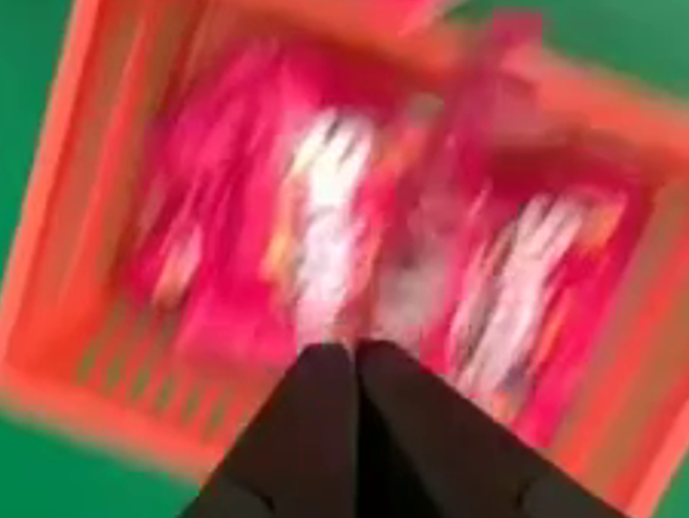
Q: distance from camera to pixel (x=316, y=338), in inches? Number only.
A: 9.6
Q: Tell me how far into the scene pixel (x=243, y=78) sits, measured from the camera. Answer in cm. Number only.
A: 23.4
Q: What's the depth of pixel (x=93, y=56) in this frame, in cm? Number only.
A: 20.6
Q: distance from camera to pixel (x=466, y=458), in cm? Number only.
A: 7.8
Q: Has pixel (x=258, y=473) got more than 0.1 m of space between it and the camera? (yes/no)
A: no
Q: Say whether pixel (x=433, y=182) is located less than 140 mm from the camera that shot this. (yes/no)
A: no
